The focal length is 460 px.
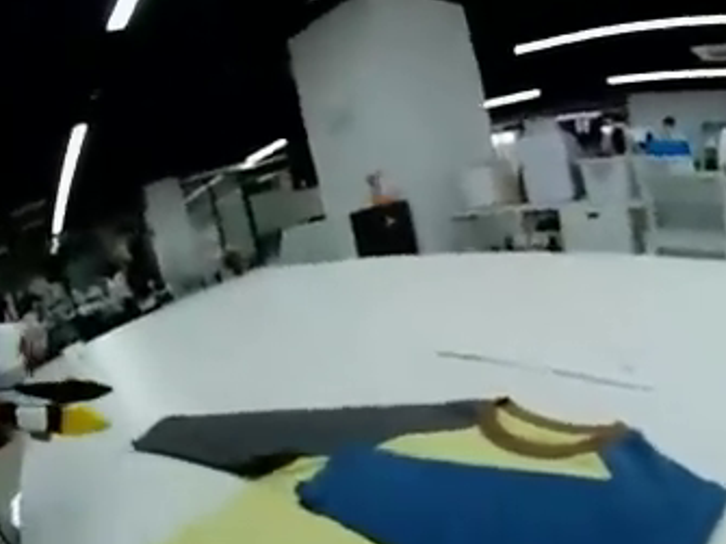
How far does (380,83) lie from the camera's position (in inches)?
118.24

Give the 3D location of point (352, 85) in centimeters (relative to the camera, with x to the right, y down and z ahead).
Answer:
(-10.1, -138.4, 319.3)

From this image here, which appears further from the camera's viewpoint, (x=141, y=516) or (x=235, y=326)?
(x=235, y=326)

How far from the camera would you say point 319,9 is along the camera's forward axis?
3.219m

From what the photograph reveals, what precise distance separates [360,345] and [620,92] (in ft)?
23.472

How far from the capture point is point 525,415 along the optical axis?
0.387m

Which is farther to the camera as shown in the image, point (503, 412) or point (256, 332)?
point (256, 332)

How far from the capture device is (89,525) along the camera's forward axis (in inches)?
14.39

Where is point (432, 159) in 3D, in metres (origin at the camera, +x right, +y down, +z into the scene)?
(0.474, -0.820, 3.210)

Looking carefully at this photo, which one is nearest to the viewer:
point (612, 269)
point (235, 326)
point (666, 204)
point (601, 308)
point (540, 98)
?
point (601, 308)

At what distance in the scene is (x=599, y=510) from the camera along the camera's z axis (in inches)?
9.44

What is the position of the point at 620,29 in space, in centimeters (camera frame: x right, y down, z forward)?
(256.0, -279.6, 387.9)

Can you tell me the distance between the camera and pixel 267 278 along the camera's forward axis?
1798mm

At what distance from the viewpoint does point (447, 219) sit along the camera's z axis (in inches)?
127.74

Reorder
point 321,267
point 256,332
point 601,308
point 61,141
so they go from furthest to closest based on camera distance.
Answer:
point 61,141 > point 321,267 > point 256,332 > point 601,308

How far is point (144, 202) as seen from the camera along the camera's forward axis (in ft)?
17.296

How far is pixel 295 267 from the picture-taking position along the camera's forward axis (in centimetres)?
186.7

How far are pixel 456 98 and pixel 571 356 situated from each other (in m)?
3.283

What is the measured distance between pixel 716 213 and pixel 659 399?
1.944 m

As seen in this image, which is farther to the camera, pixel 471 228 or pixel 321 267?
pixel 471 228

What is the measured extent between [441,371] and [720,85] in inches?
277.50

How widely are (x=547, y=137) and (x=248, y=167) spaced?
4.386 metres

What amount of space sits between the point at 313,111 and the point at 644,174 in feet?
8.134
